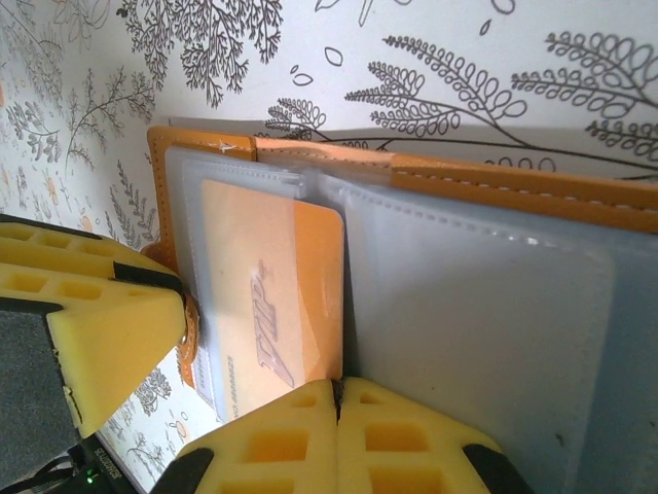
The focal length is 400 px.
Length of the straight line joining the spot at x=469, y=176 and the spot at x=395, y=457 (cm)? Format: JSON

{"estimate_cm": 4.6}

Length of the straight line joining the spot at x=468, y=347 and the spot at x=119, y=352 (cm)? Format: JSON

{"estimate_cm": 8.8}

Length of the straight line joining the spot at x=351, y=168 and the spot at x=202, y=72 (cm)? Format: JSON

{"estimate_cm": 6.2}

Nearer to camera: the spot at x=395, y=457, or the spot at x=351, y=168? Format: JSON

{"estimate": "spot at x=395, y=457"}

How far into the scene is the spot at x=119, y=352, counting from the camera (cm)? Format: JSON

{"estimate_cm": 10.5}

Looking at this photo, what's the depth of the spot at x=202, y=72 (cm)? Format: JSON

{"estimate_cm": 11.6}

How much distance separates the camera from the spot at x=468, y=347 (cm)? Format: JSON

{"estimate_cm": 6.8}

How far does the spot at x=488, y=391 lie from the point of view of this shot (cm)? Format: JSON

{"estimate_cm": 6.8}

